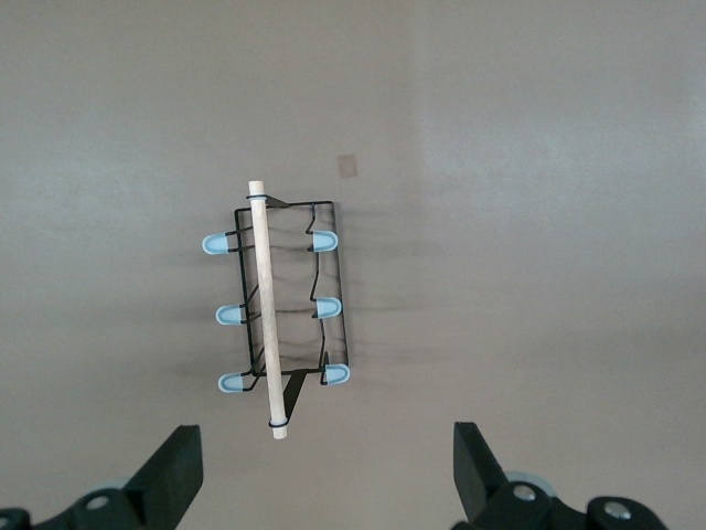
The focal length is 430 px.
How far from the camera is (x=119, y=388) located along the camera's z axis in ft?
1.940

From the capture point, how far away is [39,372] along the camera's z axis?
23.17 inches

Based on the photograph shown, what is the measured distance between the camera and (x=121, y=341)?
0.585m

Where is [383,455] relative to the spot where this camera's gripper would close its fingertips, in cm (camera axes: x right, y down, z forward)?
(4.8, 20.0, 43.8)

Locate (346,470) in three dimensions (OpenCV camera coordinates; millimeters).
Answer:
(-14, 286, 605)

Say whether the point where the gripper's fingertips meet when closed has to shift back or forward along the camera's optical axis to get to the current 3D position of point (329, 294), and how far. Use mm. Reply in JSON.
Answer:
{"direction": "forward", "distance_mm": 417}

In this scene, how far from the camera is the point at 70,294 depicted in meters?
0.578

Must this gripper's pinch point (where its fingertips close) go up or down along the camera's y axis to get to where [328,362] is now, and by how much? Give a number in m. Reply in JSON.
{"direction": "down", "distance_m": 0.065}

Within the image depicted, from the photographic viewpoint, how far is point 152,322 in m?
0.583

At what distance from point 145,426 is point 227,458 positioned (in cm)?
12.4

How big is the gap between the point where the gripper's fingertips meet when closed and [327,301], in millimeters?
272

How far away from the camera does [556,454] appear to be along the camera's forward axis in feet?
1.980

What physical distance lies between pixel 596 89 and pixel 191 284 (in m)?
0.596

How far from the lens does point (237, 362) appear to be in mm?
590

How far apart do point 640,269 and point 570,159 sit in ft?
0.588

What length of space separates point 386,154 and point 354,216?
92mm

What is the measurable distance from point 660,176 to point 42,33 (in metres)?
0.828

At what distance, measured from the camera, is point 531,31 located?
0.547 m

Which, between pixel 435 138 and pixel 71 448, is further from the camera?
pixel 71 448

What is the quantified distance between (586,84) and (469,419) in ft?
1.559

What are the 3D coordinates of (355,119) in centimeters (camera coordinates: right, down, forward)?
(-0.1, -19.6, 55.8)

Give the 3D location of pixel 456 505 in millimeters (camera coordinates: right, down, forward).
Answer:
(143, 338, 610)

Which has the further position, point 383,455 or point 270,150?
point 383,455

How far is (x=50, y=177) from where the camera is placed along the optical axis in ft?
1.847

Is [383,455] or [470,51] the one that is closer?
[470,51]
